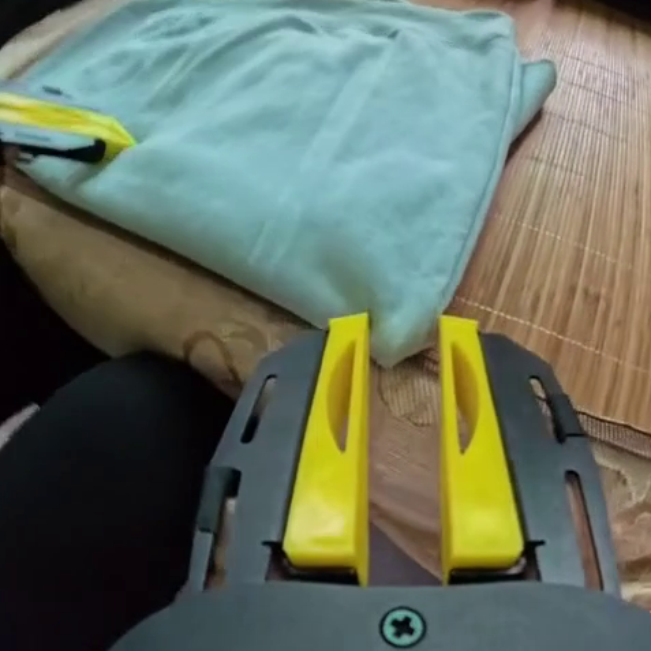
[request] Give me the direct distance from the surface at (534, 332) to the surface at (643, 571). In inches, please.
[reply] Around 7.6 in
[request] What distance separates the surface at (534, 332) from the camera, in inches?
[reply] Around 8.6 in
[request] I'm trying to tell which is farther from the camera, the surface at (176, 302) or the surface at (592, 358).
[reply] The surface at (176, 302)
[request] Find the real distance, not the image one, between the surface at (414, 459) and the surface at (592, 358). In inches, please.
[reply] Around 5.4 in
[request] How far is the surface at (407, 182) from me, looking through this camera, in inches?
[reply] Around 9.9 in
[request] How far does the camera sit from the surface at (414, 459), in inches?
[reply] Around 8.3 in
